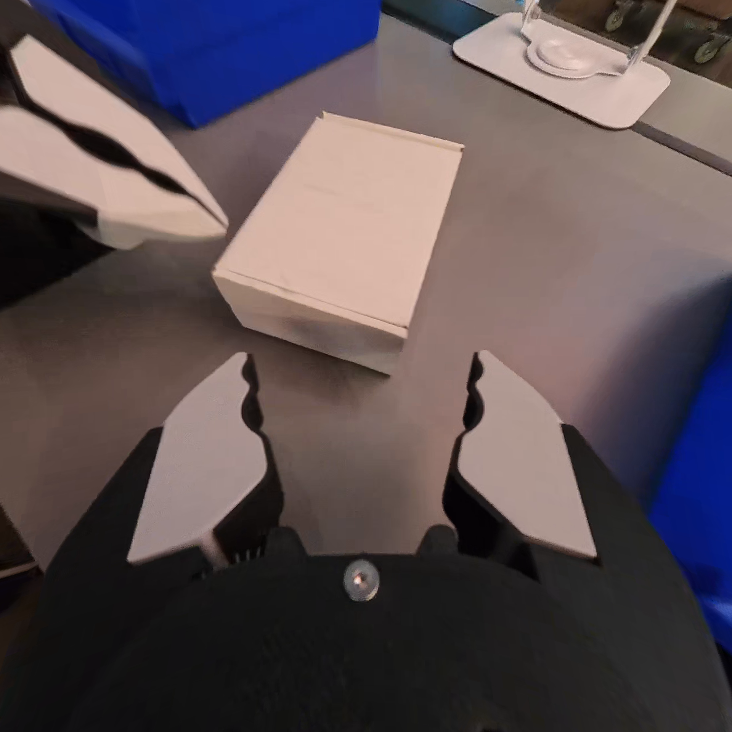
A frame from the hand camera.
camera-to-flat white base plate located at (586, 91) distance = 34 centimetres
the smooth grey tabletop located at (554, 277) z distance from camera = 24 centimetres
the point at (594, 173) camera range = 29 centimetres
